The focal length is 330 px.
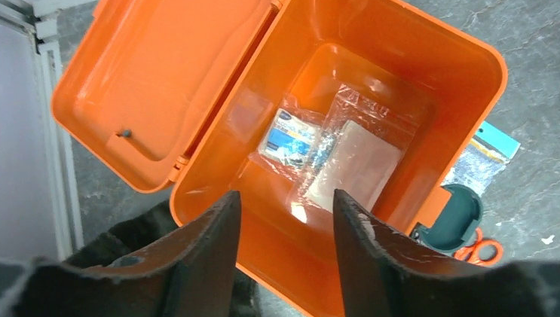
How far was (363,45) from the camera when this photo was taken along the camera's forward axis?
0.31 m

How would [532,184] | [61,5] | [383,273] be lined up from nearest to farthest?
1. [383,273]
2. [532,184]
3. [61,5]

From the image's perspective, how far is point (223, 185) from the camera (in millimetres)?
328

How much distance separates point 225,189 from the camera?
0.34m

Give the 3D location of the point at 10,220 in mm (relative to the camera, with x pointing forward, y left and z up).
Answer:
(396, 321, -75)

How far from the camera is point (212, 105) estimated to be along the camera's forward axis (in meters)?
0.24

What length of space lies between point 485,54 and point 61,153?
1.508 ft

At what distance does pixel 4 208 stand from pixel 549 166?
1.954ft

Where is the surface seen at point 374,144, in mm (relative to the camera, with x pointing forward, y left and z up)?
(321, -95, 14)

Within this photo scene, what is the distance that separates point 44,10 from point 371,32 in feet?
1.39

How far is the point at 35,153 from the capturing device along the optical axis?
17.01 inches

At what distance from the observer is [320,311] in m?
0.23

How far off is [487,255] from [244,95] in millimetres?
280

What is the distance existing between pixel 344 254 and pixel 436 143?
0.611 feet

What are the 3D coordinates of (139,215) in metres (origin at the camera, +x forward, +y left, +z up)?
(0.379, 0.162, -0.066)

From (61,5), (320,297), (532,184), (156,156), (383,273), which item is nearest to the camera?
(383,273)

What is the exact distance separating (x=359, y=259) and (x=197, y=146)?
173 mm

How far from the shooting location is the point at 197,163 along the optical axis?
246 mm

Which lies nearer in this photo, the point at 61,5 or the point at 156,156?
the point at 156,156

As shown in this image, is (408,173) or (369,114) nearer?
(408,173)

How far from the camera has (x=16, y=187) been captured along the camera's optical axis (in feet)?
1.34

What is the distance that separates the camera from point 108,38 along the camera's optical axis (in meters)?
0.30

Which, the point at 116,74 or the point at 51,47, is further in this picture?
the point at 51,47
